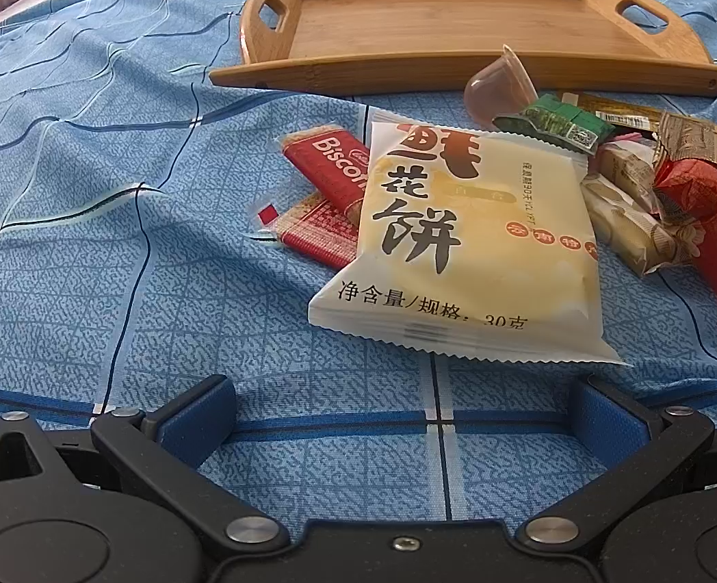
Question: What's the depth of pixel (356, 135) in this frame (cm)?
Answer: approximately 23.6cm

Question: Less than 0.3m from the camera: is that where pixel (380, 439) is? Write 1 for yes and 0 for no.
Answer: 1

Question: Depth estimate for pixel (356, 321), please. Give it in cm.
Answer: approximately 14.1cm

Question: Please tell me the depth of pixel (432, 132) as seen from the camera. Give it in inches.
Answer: approximately 7.3in

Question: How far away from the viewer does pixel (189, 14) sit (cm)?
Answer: approximately 44.6cm

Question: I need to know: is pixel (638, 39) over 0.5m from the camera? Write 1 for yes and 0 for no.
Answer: 0

